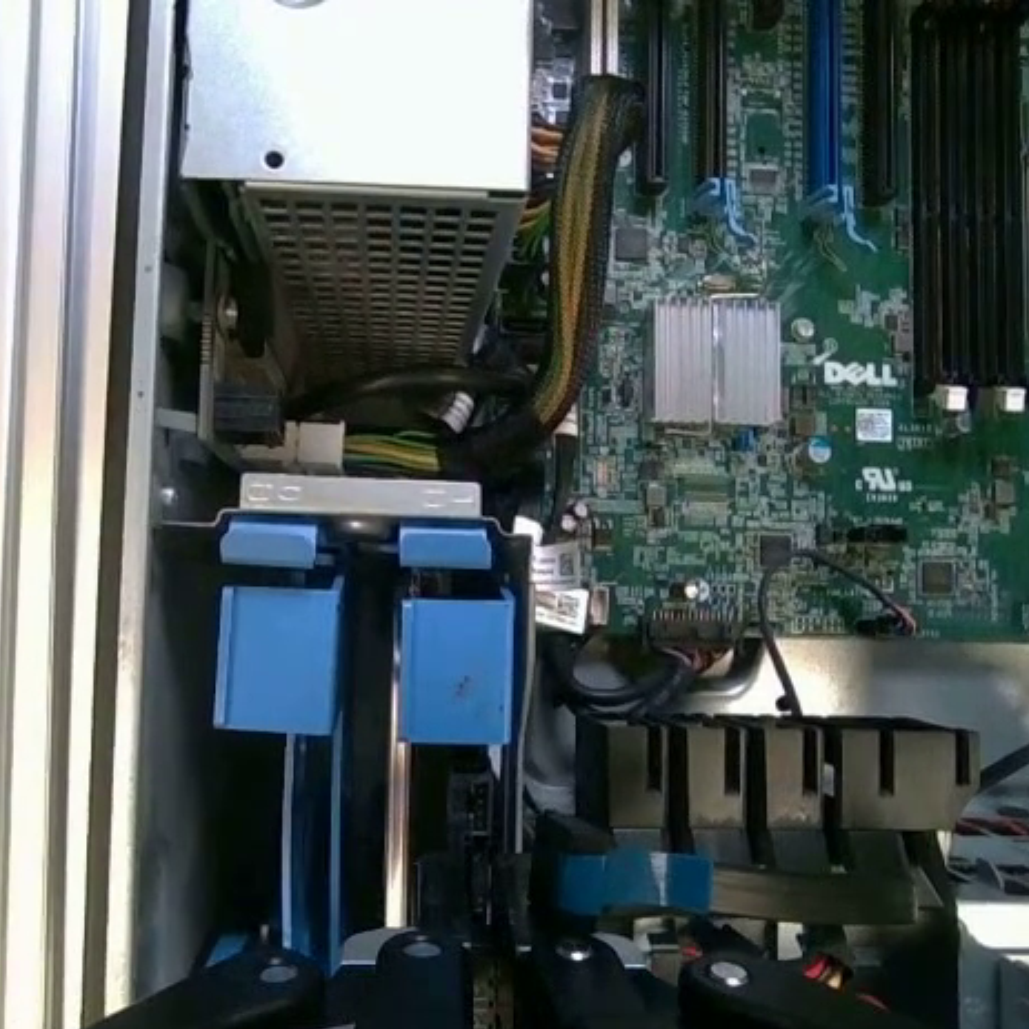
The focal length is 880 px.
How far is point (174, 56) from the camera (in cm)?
15.3
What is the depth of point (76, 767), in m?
0.315
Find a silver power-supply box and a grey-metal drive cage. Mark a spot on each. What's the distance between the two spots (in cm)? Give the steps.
Silver power-supply box: at (356, 114), depth ≈ 15.4 cm
Grey-metal drive cage: at (363, 496), depth ≈ 16.0 cm
Offset across the image ≈ 6.8 cm
Depth offset = 16.0 - 15.4 = 0.6 cm
Straight-line distance = sqrt(offset across the image^2 + depth offset^2) = sqrt(6.8^2 + 0.6^2) = 6.8 cm
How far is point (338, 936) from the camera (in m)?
0.192
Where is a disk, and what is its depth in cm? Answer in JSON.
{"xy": [456, 670], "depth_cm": 15.8}
